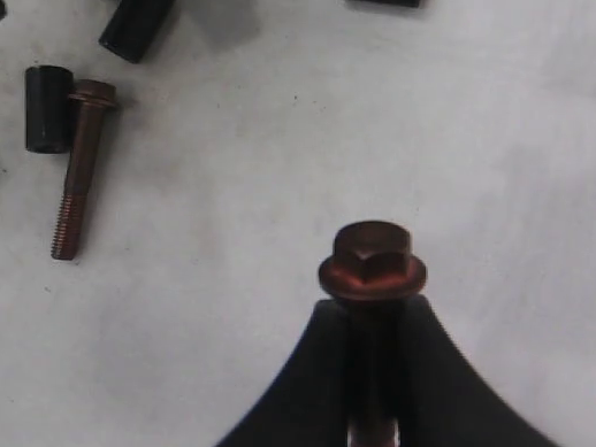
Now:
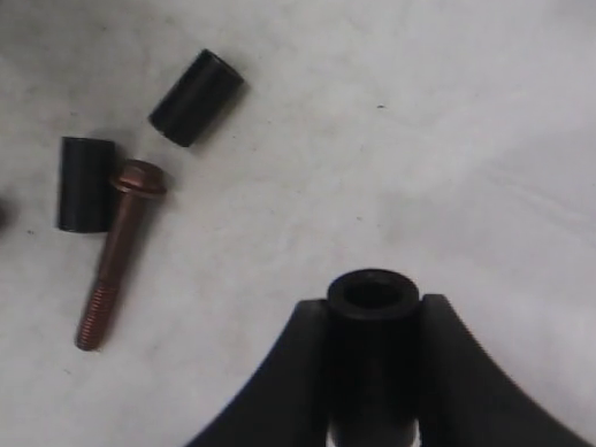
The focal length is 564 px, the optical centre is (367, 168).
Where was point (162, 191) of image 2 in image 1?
[118, 106]
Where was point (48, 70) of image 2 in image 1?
[13, 28]
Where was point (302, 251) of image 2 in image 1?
[250, 135]
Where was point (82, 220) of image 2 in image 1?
[48, 131]
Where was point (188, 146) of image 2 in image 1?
[137, 63]
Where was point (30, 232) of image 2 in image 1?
[4, 171]
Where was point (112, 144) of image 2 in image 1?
[70, 74]
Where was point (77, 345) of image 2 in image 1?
[53, 256]
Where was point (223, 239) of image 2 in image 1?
[178, 139]
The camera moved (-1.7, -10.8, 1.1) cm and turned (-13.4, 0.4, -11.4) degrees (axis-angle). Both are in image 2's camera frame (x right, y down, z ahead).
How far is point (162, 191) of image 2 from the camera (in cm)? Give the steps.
Same point in image 1: (118, 106)
Lens distortion: small
With the camera's turn undone = (118, 106) rotated by (13.4, -0.4, 11.4) degrees = (129, -87)
Disparity in y = -87 - 191 = -278 px
Pixels from centre = -87 - 168 = -255 px
Depth = (focal length * move down - pixels from centre * move ahead) / disparity = (564 * (-10.8) - (-255) * 1.1) / (-278) = (-6091.2 - (-280.5)) / (-278) = -5810.7 / (-278) = 20.9 cm
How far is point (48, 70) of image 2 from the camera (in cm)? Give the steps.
Same point in image 1: (13, 28)
Lens distortion: small
With the camera's turn undone = (13, 28) rotated by (13.4, -0.4, 11.4) degrees = (21, -203)
Disparity in y = -203 - 70 = -273 px
Pixels from centre = -203 - 168 = -371 px
Depth = (focal length * move down - pixels from centre * move ahead) / disparity = (564 * (-10.8) - (-371) * 1.1) / (-273) = (-6091.2 - (-408.1)) / (-273) = -5683.1 / (-273) = 20.8 cm
